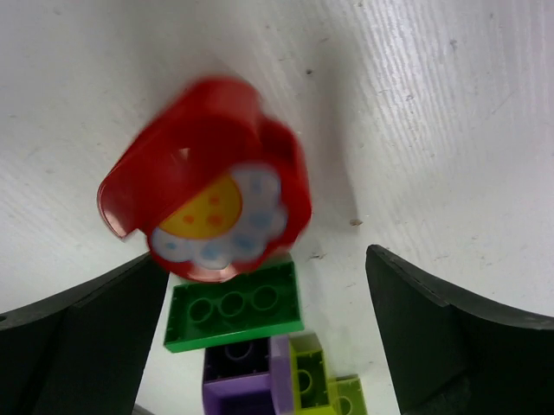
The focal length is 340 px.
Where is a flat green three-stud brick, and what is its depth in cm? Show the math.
Pixel: (233, 307)
Edges: (169, 315), (298, 292)
Span in the image = sqrt((298 - 169)^2 + (315 - 292)^2) = 131 px
True span ≈ 6.1 cm
Distance = focal length * true span / span in the image = 340 * 6.1 / 131 = 15.8 cm
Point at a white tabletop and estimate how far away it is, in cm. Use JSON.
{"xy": [415, 104], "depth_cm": 12.6}
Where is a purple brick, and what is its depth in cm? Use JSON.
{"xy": [238, 380], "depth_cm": 14.3}
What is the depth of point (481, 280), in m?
0.186
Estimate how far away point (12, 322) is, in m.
0.074
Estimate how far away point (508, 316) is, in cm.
7.2
